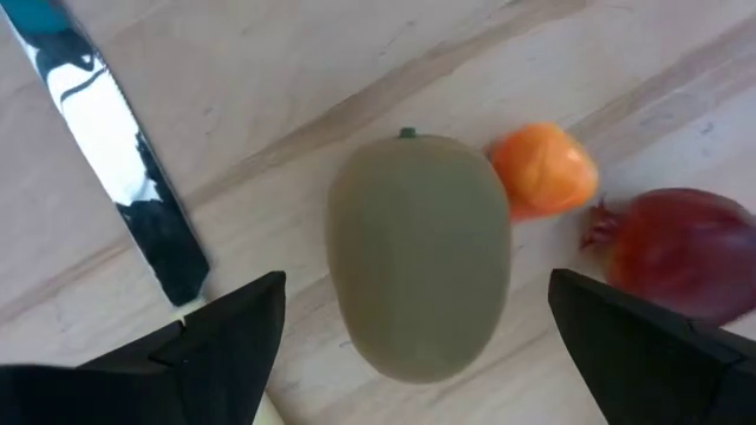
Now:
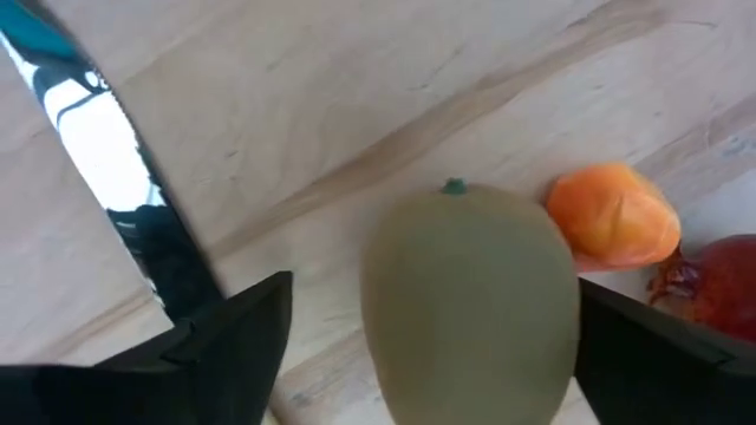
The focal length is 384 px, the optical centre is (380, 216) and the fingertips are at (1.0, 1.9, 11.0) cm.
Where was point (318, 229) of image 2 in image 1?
[287, 181]
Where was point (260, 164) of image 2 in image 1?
[233, 121]
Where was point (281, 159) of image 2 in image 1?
[253, 117]
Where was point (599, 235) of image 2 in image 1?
[531, 183]
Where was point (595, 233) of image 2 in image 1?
[528, 181]
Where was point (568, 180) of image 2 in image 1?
[506, 137]
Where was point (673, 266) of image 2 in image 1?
[597, 215]
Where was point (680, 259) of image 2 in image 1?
[604, 209]
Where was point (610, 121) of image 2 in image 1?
[542, 89]
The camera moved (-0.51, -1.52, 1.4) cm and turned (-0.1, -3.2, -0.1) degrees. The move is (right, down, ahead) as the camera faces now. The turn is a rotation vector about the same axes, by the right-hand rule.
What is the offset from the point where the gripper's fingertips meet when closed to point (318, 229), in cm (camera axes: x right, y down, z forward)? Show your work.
Match in image 1: (287, 181)
Lens distortion: small
Without the rotation = (287, 181) rotated by (0.1, 3.2, 0.1) degrees = (309, 181)
Shift in y = 181 - 229 = -48 px
Pixels from centre = 181 - 216 = -35 px
Depth = (focal length * move down - pixels from centre * move ahead) / shift = (384 * (-1.52) - (-35) * 1.4) / (-48) = (-583.68 - (-49)) / (-48) = -534.68 / (-48) = 11.1 cm
Right of the camera = (x - centre x) * depth / focal length = (318 - 380) * 11.1 / 384 = -1.8 cm
Down from the camera = (y - centre y) * depth / focal length = (229 - 216) * 11.1 / 384 = 0.4 cm
Offset = (right, down, depth) - fingertips = (-1.8, 0.4, 11.1) - (1.0, 1.9, 11.0) = (-2.8, -1.5, 0.1) cm
Would closing now pinch that exact spot? maybe
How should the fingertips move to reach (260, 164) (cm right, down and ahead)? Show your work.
Match in image 1: (233, 121)
Lens distortion: small
Without the rotation = (233, 121) rotated by (0.1, 3.2, 0.1) degrees = (257, 122)
Shift in y = 122 - 164 = -42 px
Pixels from centre = 122 - 216 = -94 px
Depth = (focal length * move down - pixels from centre * move ahead) / shift = (384 * (-1.52) - (-94) * 1.4) / (-42) = (-583.68 - (-131.6)) / (-42) = -452.08 / (-42) = 10.8 cm
Right of the camera = (x - centre x) * depth / focal length = (260 - 380) * 10.8 / 384 = -3.4 cm
Down from the camera = (y - centre y) * depth / focal length = (164 - 216) * 10.8 / 384 = -1.5 cm
Offset = (right, down, depth) - fingertips = (-3.4, -1.5, 10.8) - (1.0, 1.9, 11.0) = (-4.4, -3.4, -0.2) cm
Would closing now pinch that exact spot? no
